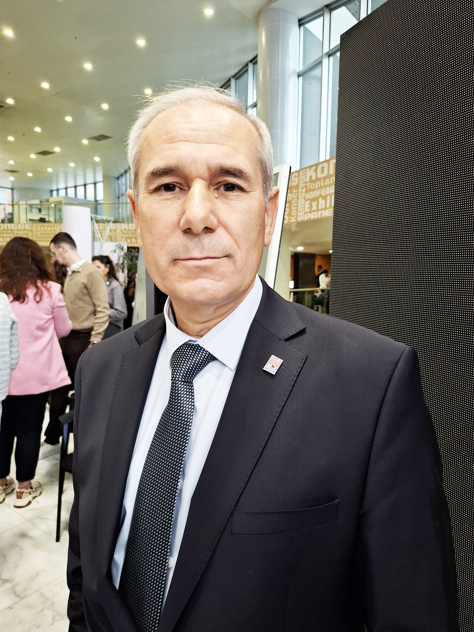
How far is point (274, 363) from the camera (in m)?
0.514
